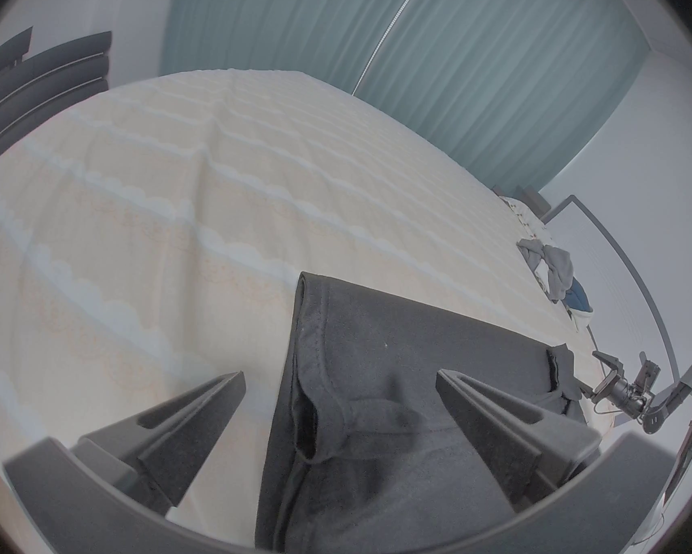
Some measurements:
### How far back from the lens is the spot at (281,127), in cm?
26 centimetres

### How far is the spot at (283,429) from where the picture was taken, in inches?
3 inches

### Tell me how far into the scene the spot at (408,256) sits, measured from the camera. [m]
0.22 metres

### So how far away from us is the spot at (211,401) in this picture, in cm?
6 centimetres

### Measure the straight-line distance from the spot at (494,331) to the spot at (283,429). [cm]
24 centimetres

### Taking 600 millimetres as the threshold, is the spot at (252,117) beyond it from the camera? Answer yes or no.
no

